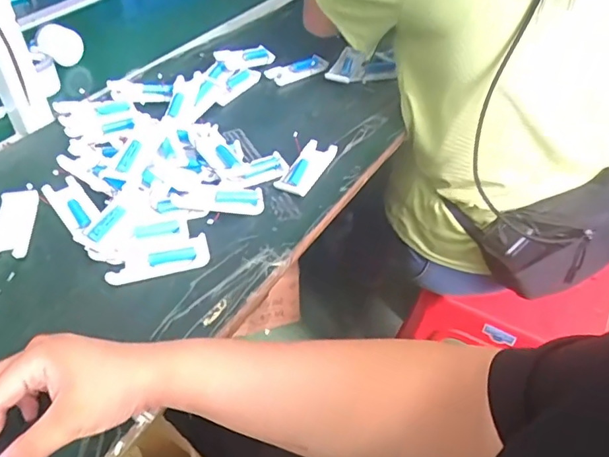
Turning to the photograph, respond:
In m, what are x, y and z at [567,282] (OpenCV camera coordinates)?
(0.376, 0.077, 0.744)

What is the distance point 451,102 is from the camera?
659mm

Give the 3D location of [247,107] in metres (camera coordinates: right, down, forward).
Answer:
(-0.088, -0.186, 0.792)

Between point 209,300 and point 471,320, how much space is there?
1.735 feet

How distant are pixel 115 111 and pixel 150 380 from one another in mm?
460

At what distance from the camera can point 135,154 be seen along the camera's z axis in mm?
587

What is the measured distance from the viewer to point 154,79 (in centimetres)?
77.6

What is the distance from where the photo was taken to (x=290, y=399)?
39.9cm

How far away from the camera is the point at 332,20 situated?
0.747 meters

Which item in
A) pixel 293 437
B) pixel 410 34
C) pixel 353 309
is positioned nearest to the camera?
pixel 293 437

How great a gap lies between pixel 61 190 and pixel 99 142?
0.099 meters

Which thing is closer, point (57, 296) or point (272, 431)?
point (272, 431)

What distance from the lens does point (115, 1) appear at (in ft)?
3.736

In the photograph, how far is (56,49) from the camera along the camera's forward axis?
2.769 feet

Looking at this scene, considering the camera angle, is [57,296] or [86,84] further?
[86,84]

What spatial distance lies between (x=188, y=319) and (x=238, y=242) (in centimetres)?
10.7

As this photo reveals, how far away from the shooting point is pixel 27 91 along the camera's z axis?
65.2 cm

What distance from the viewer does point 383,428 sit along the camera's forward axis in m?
0.396

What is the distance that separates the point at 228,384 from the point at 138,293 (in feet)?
0.547

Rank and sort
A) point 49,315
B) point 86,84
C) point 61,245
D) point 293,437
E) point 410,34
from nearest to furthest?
point 293,437 < point 49,315 < point 61,245 < point 410,34 < point 86,84

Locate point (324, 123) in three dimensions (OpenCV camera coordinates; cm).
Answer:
(3.0, -15.7, 76.9)

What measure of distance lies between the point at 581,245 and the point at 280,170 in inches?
16.39

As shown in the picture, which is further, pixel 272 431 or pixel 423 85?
pixel 423 85
